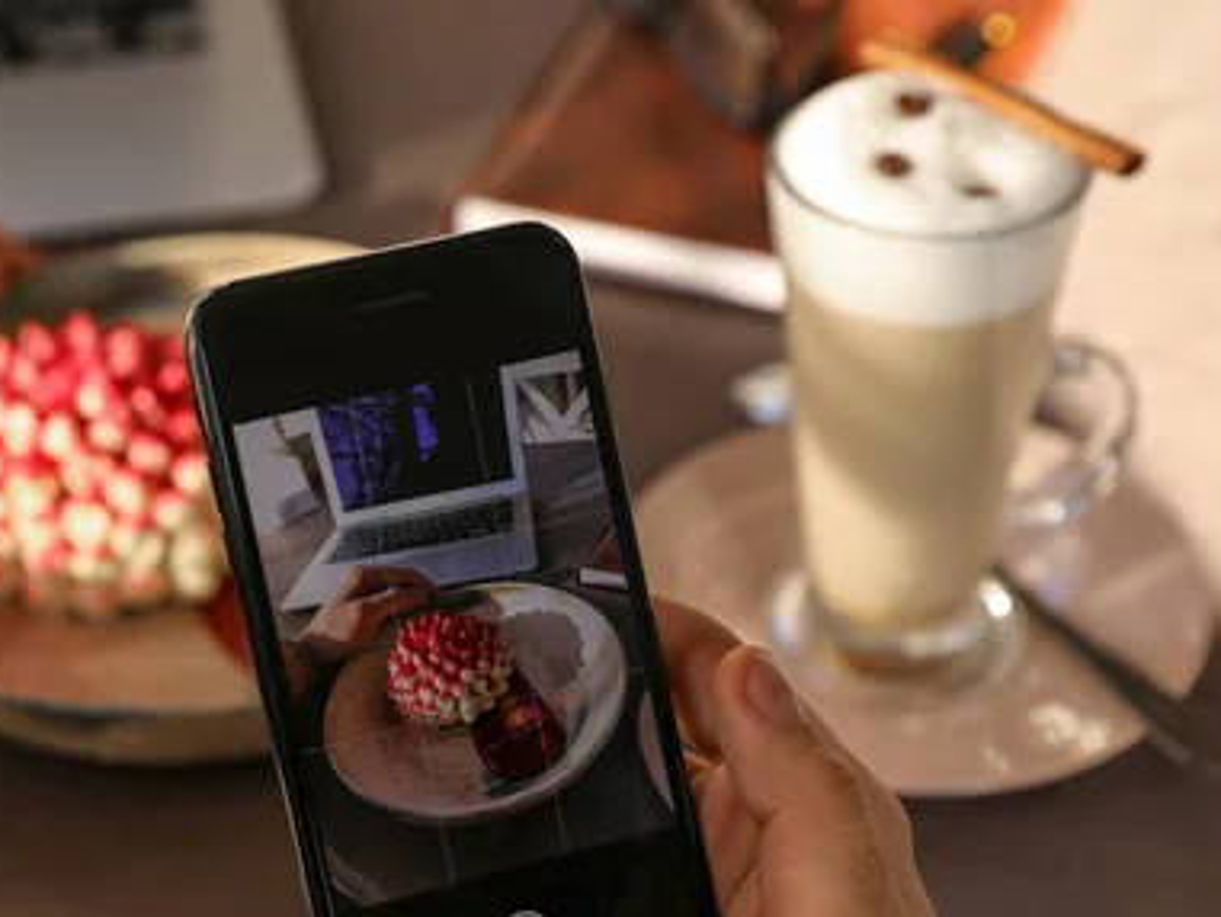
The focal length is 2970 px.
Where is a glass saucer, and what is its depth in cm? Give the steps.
Location: (979, 694)
Endpoints: (639, 540), (1190, 687)
Size in the image = √((1190 - 639)² + (687 - 540)²) = 570 px
Real size ≈ 13.5 cm
Distance = focal length · real size / size in the image = 2970 · 13.5 / 570 = 70.3 cm
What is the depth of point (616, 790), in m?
0.59
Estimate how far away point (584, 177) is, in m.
0.81
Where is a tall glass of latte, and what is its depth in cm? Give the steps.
Location: (911, 347)
Endpoints: (905, 662), (924, 84)
Size in the image = √((924 - 905)² + (662 - 84)²) = 578 px
Real size ≈ 12.8 cm
Distance = focal length · real size / size in the image = 2970 · 12.8 / 578 = 65.8 cm
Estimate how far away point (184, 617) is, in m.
0.73
